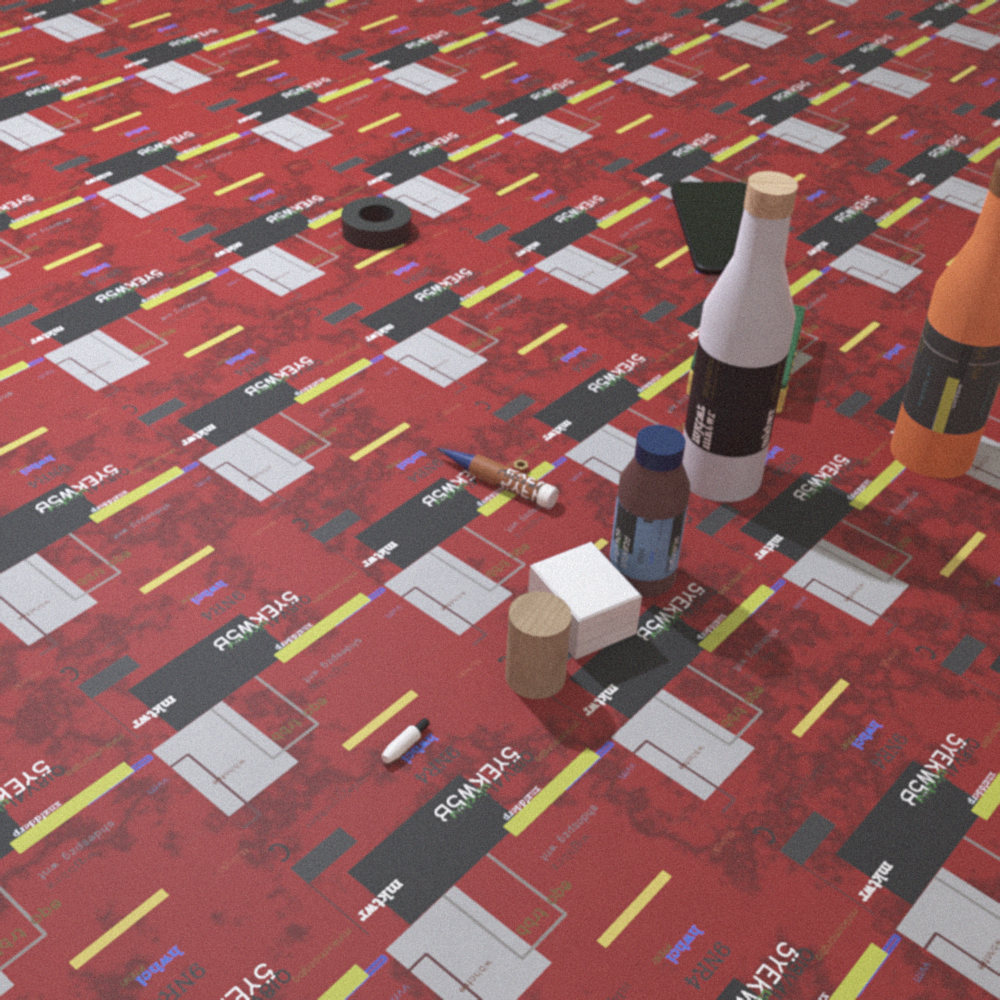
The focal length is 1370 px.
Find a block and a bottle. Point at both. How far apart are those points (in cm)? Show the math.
Block: pixel (589, 597), depth: about 83.5 cm
Bottle: pixel (651, 511), depth: about 83.9 cm
Offset across the image: about 6.5 cm
Depth offset = 83.9 - 83.5 = 0.4 cm
Straight-line distance = sqrt(offset across the image^2 + depth offset^2) = sqrt(6.5^2 + 0.4^2) = 6.5 cm
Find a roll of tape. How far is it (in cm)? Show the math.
Position in the image: (376, 223)
Opposite edges: (341, 223), (411, 223)
Span in the image = 411 - 341 = 70 px
Actual span: about 6.1 cm
Depth = focal length * actual span / span in the image = 1370 * 6.1 / 70 = 119.4 cm
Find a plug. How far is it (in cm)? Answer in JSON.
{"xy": [404, 741], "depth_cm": 77.9}
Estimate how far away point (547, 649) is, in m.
0.791
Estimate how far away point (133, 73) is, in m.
1.466
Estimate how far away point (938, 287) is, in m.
0.924
